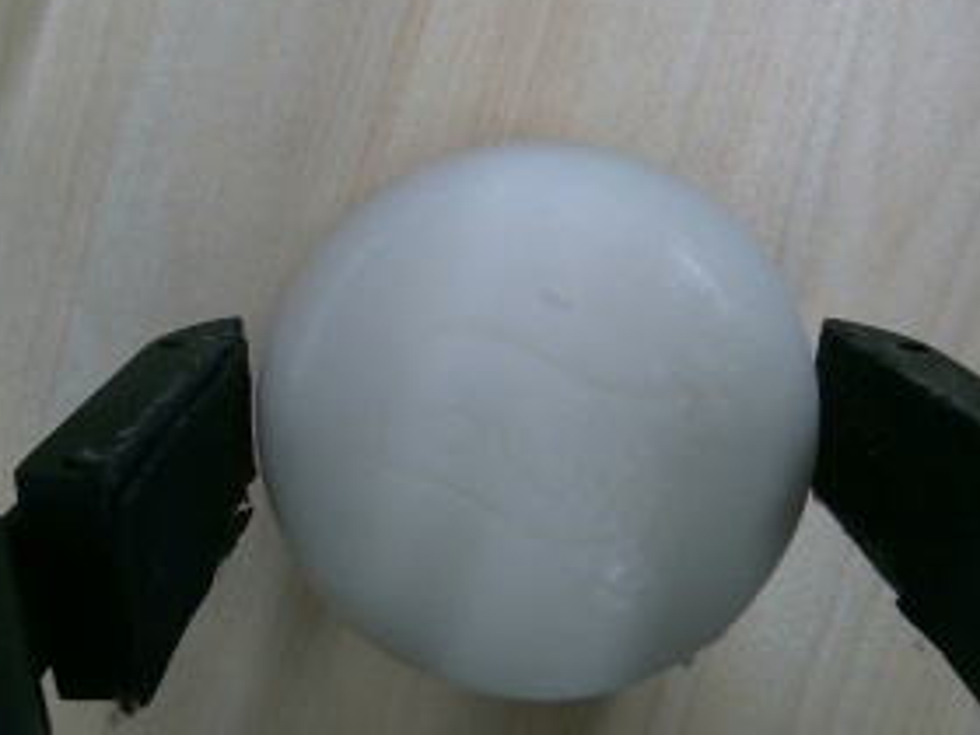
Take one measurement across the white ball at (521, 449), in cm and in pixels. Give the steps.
Real span ≈ 5.6 cm
Edges: (414, 664), (660, 173)
Apparent span = √((660 − 414)² + (664 − 173)²) = 549 px
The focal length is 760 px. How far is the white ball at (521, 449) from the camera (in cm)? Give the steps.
Distance from the camera = focal length × real span / apparent span = 760 × 5.6 / 549 = 7.8 cm
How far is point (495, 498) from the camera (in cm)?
7.9
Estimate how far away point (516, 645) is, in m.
0.08
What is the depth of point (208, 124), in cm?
11.5
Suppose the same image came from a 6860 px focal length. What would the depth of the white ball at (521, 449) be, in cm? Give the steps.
Distance from the camera = focal length × real span / apparent span = 6860 × 5.6 / 549 = 70.0 cm
